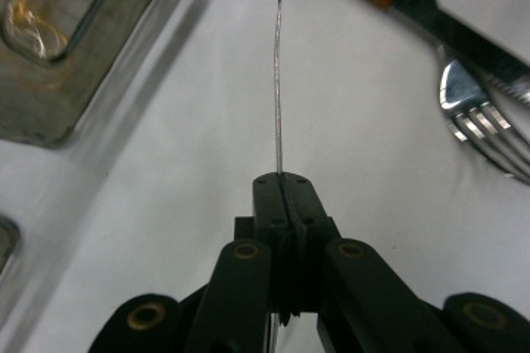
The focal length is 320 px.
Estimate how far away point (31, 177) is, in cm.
15.0
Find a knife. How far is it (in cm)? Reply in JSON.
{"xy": [520, 81], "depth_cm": 13.9}
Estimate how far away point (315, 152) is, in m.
0.147
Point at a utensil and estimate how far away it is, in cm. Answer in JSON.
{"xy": [482, 128], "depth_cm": 14.2}
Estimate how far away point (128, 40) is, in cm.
15.1
